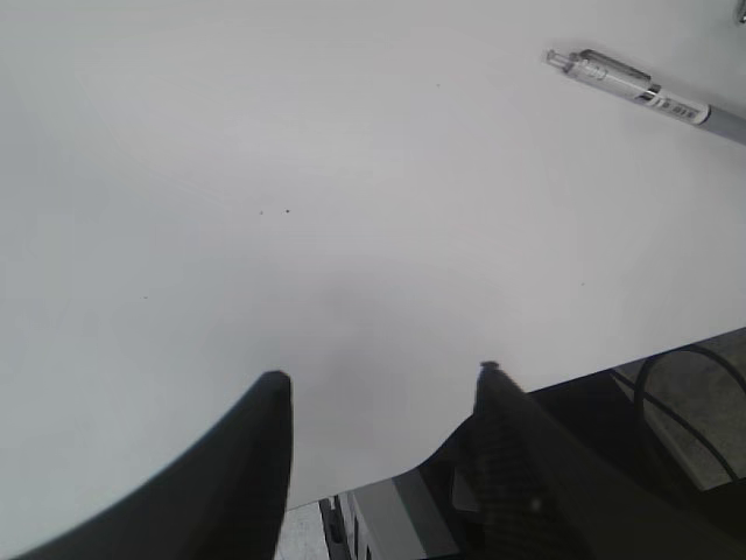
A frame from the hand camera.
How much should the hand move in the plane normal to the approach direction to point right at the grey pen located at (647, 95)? right: 14.0 centimetres, up: 4.5 centimetres
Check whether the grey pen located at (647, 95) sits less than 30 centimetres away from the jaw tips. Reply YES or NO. YES
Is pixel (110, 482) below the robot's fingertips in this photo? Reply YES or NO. YES
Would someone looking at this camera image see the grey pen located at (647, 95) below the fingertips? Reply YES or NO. NO
